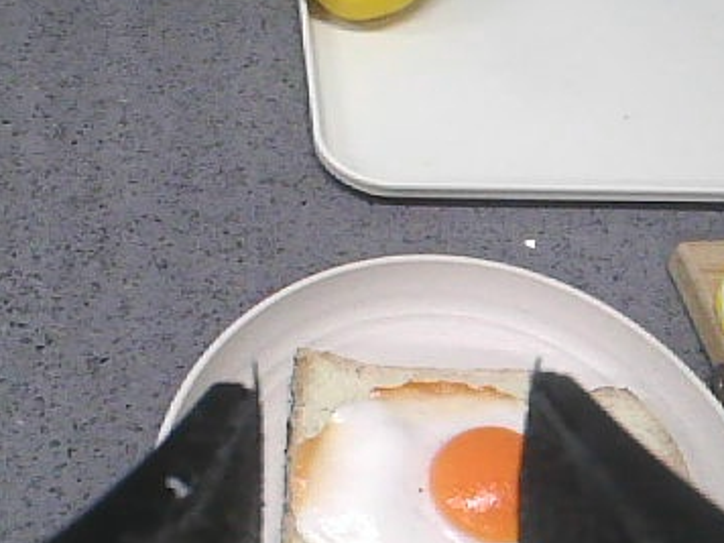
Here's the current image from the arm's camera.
3D distance between the point at (167, 208) and the point at (405, 489): 16 centimeters
real distance the point at (379, 214) to the point at (169, 104): 11 centimeters
the point at (379, 214) depth (from camera): 42 centimeters
line length the point at (31, 135) to the point at (33, 261): 7 centimeters
extra depth of the point at (33, 261) over the point at (405, 489): 7 centimeters
